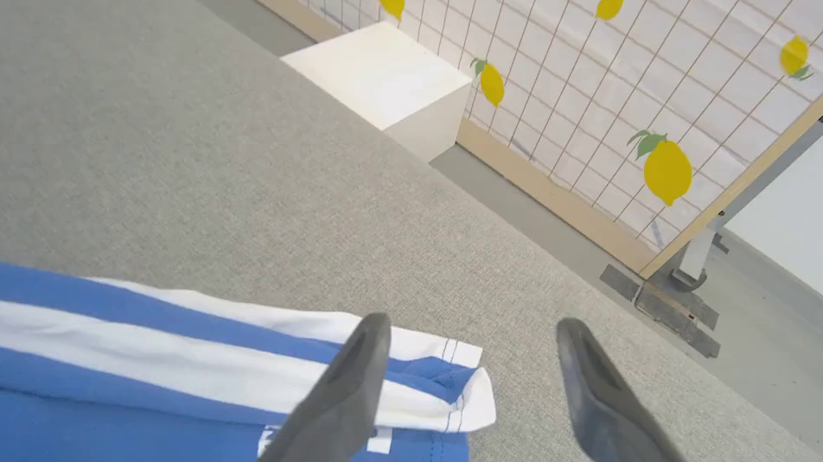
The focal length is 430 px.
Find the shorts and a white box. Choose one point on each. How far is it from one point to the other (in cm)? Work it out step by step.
Shorts: pixel (77, 427), depth ≈ 15.0 cm
White box: pixel (379, 73), depth ≈ 72.4 cm
Difference across the image ≈ 41.6 cm
Depth difference = 72.4 - 15.0 = 57.4 cm
Total distance = sqrt(difference across the image^2 + depth difference^2) = sqrt(41.6^2 + 57.4^2) = 70.9 cm
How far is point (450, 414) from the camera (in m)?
0.18
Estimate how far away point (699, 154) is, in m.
0.63
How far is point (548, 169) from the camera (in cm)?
79.7
